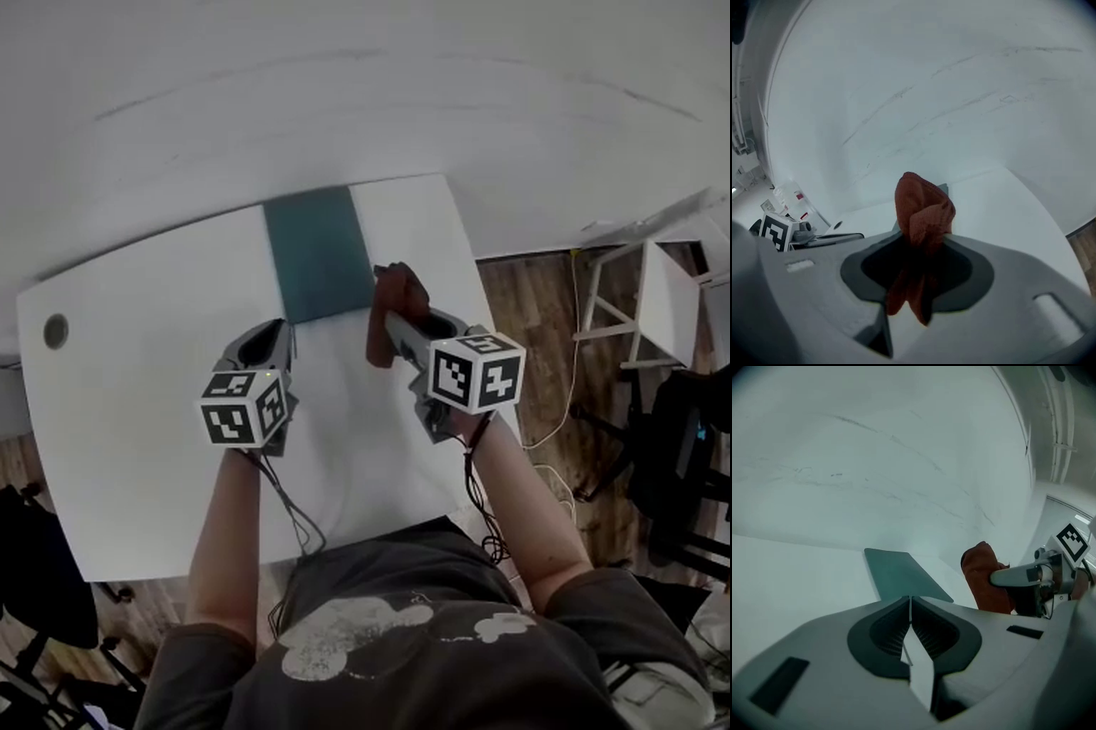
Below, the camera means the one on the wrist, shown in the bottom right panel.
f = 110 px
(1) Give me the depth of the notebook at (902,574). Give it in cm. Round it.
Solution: about 26 cm
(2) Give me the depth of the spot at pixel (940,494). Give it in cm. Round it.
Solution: about 35 cm
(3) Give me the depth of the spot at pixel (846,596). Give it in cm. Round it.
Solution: about 15 cm
